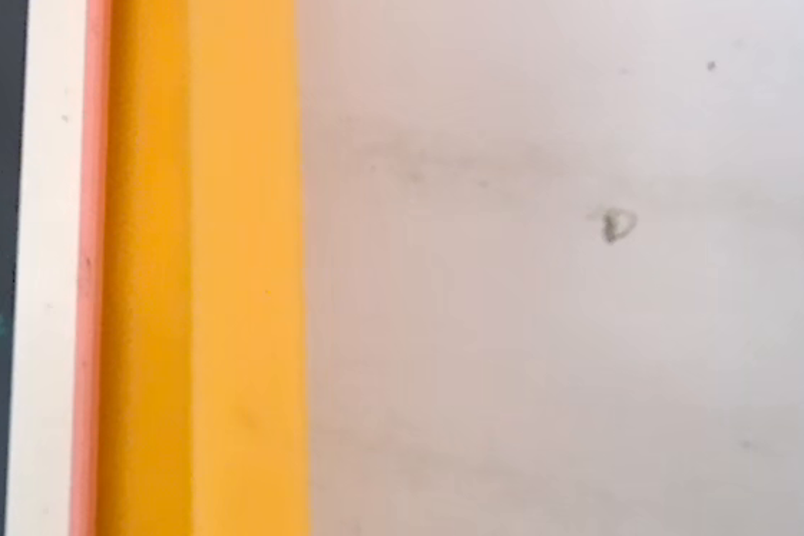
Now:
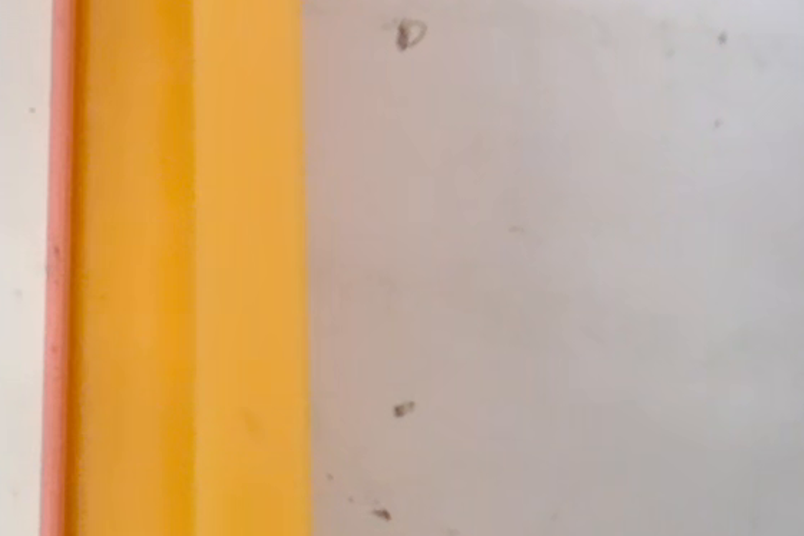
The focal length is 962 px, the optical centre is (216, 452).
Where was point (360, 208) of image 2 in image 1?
[571, 419]
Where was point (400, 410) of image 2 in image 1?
out of view
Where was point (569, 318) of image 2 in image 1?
out of view
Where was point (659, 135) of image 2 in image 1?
out of view
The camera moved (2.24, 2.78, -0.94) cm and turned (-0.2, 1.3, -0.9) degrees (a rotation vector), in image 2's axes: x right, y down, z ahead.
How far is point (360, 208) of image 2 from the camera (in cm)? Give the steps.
In image 1: (571, 419)
Lens distortion: small, but non-square pixels can throw off triangulation
Depth by eye ≈ 13.2 cm
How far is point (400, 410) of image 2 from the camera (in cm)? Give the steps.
In image 1: out of view, so can't triangulate
Depth by eye ≈ 12.8 cm
